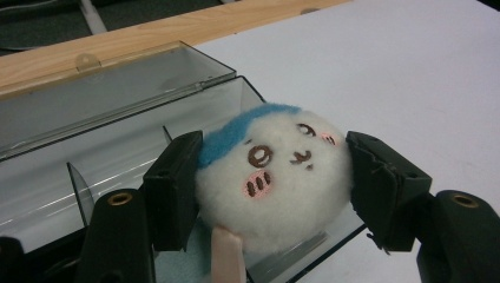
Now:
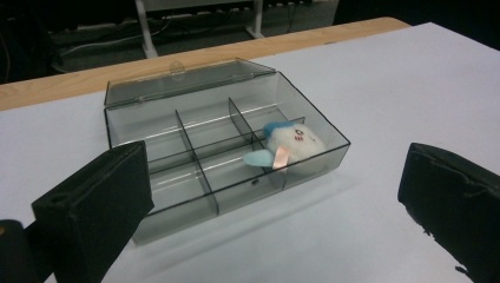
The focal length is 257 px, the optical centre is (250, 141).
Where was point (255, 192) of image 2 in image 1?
out of view
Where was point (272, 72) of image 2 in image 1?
[231, 78]
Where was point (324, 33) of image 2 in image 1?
out of view
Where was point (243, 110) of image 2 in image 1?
hidden
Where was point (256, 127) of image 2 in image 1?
hidden
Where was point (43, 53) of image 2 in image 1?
out of view
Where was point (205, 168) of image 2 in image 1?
hidden
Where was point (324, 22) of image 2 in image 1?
out of view
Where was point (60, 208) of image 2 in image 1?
on the gripper
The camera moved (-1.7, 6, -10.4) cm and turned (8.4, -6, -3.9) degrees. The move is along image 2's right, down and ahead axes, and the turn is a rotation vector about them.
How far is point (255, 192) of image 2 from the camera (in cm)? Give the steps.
Match in image 1: out of view, so can't triangulate
Depth by eye: about 20.5 cm
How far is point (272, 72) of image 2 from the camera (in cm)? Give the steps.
Match in image 1: (231, 78)
Lens distortion: small
Corrected for the turn = (231, 78) rotated by (-8.4, 6, 3.9) degrees = (261, 117)
Parallax in y = 117 - 72 = 45 px
Pixels from centre = 117 - 141 = -24 px
Depth = (focal length * move down - pixels from centre * move ahead) / parallax = (257 * 6 - (-24) * (-10.4)) / 45 = (1542 - 249.6) / 45 = 1292.4 / 45 = 28.7 cm
